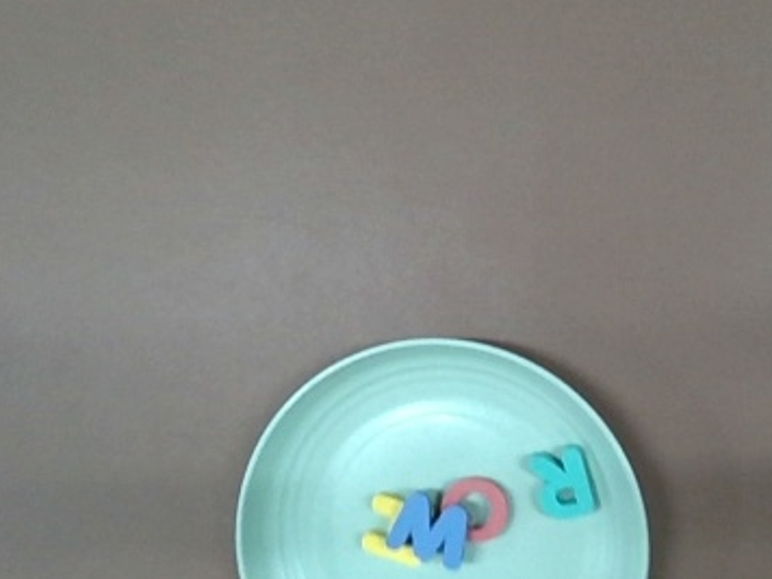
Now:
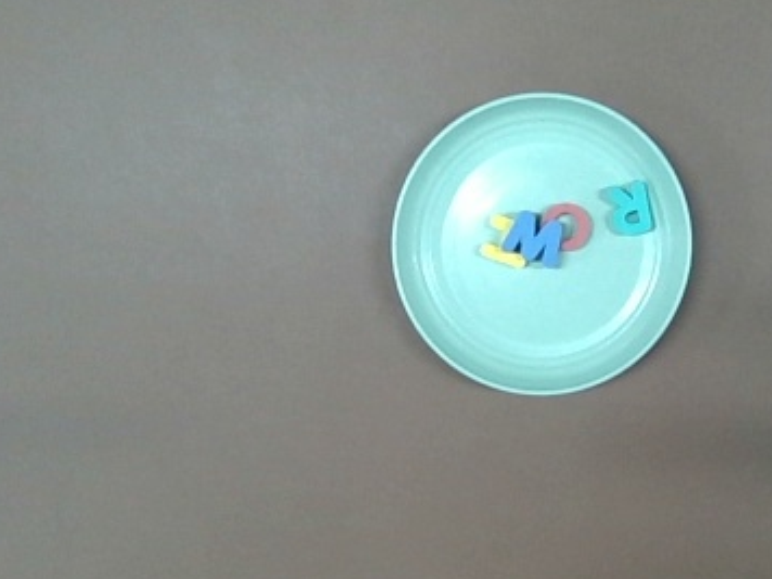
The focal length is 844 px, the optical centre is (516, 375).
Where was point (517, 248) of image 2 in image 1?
[408, 542]
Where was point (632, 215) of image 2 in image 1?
[565, 493]
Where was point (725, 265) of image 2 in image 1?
[703, 551]
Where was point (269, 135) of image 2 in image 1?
[89, 396]
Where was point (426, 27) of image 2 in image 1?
[280, 250]
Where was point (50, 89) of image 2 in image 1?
out of view
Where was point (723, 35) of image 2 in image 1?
[677, 243]
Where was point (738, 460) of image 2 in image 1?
out of view
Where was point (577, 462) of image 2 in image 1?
out of view
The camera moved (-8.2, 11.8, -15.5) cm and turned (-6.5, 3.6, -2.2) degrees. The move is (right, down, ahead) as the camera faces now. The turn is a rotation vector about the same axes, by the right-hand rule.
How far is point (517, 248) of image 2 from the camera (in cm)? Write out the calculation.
Same point in image 1: (408, 542)
Lens distortion: small
Corrected for the turn = (408, 542) rotated by (6.5, -3.6, 2.2) degrees = (351, 440)
Parallax in y = 440 - 248 = 192 px
Pixels from centre = 440 - 375 = 65 px
Depth = (focal length × move down - pixels from centre × move ahead) / parallax = (844 × 11.8 - 65 × (-15.5)) / 192 = (9959.2 - (-1007.5)) / 192 = 10966.7 / 192 = 57.1 cm
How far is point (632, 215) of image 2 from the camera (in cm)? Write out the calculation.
Same point in image 1: (565, 493)
Lens distortion: small
Corrected for the turn = (565, 493) rotated by (6.5, -3.6, 2.2) degrees = (509, 397)
Parallax in y = 397 - 215 = 182 px
Pixels from centre = 397 - 375 = 22 px
Depth = (focal length × move down - pixels from centre × move ahead) / parallax = (844 × 11.8 - 22 × (-15.5)) / 182 = (9959.2 - (-341)) / 182 = 10300.2 / 182 = 56.6 cm
